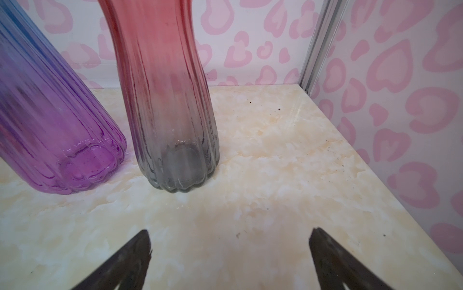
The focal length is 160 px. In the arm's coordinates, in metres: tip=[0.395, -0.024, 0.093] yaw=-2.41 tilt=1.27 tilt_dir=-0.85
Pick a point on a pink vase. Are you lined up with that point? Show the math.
Pink vase: pixel (161, 74)
Where the gripper would land if lowered straight down: (226, 272)
Error right in the image ~ -0.053 m
Error up in the image ~ 0.096 m
Image right, in the arm's axes = (cos(yaw), sin(yaw)) = (cos(-2.41), sin(-2.41)) = (-0.744, -0.668)
Image up, in the arm's axes = (-sin(yaw), cos(yaw)) = (0.668, -0.744)
Move = error right * image right + error up * image up = -0.053 * (-0.744, -0.668) + 0.096 * (0.668, -0.744) = (0.104, -0.036) m
New position = tip + move = (0.395, -0.024) + (0.104, -0.036) = (0.499, -0.060) m
Distance to move = sqrt(0.104**2 + (-0.036)**2) = 0.110 m
Lined up (within 0.02 m)? 0.110 >= 0.02, so no
